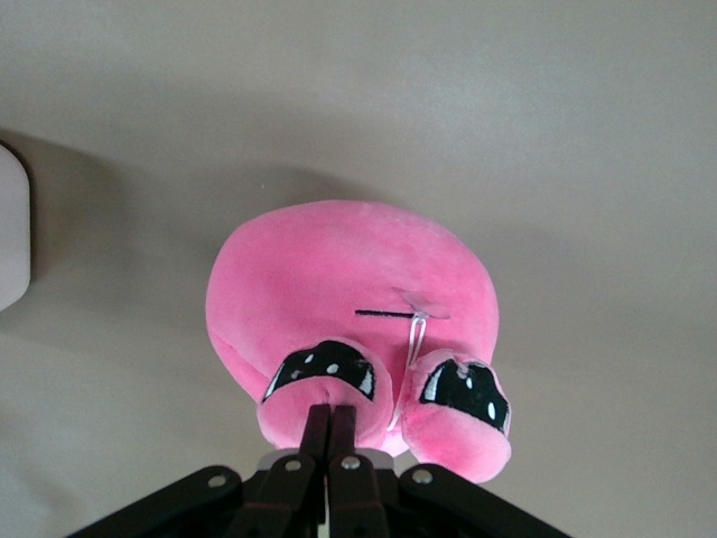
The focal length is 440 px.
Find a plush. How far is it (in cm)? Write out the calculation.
Position in the image: (344, 303)
Edge pixels: (206, 304), (492, 353)
Size in the image = sqrt((492 - 206)**2 + (353 - 304)**2) = 290 px
Physical size ~ 14.6 cm
Depth = focal length * physical size / size in the image = 440 * 14.6 / 290 = 22.2 cm
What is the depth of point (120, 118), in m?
0.447
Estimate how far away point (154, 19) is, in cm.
41.2
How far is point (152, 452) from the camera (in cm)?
60.2
